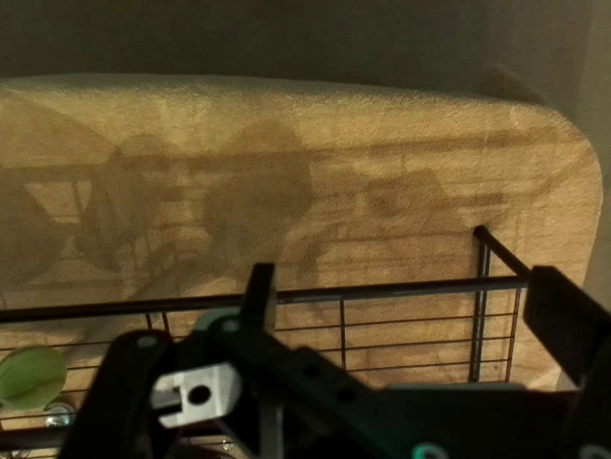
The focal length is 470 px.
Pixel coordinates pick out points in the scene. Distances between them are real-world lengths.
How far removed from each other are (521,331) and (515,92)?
1.097 ft

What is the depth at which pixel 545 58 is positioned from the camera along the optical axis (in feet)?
4.109

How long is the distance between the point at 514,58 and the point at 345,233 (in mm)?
942

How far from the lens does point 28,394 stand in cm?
44.9

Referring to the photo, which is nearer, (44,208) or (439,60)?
(44,208)

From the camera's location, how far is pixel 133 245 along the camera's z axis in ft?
1.970

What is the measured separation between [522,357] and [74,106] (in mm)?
689

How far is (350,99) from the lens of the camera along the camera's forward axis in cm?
54.7

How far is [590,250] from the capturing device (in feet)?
2.083

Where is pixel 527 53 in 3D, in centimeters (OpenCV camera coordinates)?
(59.5, -47.0, 124.7)

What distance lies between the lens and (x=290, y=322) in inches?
25.49

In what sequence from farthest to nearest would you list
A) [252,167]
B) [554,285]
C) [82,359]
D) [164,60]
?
[164,60]
[82,359]
[252,167]
[554,285]

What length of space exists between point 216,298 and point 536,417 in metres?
0.417

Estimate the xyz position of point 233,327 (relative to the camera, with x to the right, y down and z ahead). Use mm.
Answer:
(-18, 24, 114)

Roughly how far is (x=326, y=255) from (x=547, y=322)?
470 mm

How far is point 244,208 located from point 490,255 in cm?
32.6

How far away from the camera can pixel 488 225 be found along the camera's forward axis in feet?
2.009

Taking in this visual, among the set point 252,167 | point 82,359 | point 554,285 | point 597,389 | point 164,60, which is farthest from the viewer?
point 164,60

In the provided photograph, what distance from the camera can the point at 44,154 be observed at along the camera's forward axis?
0.556 metres

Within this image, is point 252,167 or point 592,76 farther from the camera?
point 592,76

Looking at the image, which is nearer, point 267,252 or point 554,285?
point 554,285

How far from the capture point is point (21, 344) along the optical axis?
2.134 ft

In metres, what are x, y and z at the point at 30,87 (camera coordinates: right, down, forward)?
(-0.313, -0.161, 0.535)
